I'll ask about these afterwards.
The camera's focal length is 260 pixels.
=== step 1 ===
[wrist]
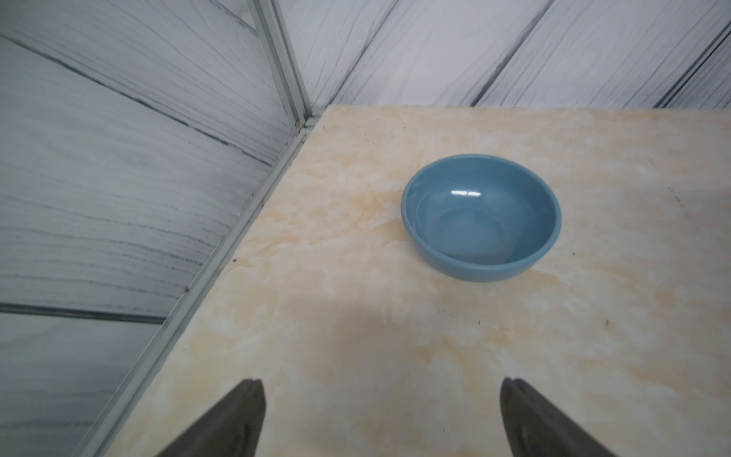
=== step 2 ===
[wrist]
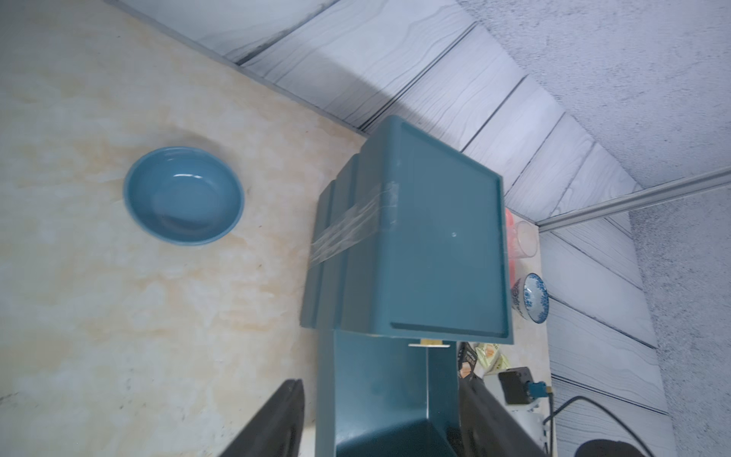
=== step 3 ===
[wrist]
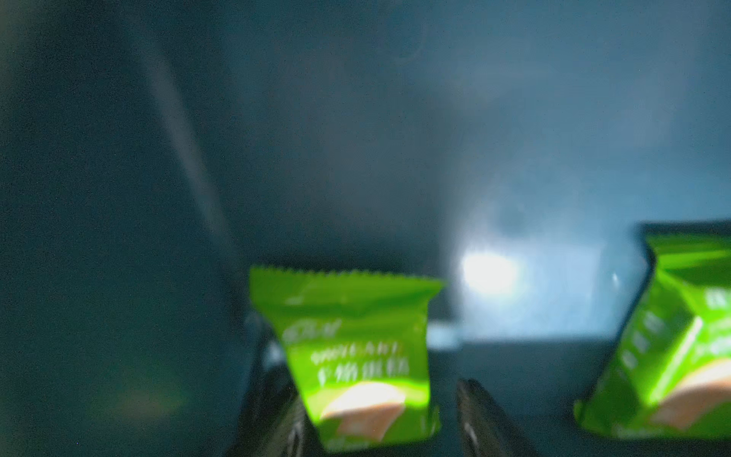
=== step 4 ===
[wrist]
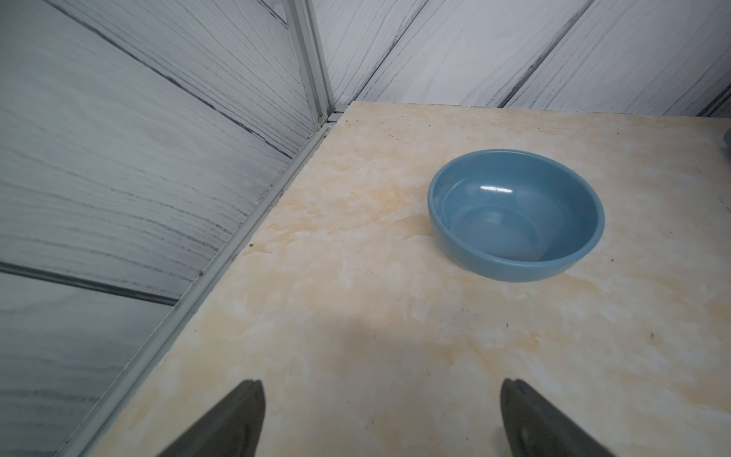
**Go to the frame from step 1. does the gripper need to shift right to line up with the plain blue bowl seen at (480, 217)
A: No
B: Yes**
B

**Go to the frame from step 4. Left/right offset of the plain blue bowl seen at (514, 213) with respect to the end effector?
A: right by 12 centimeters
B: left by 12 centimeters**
A

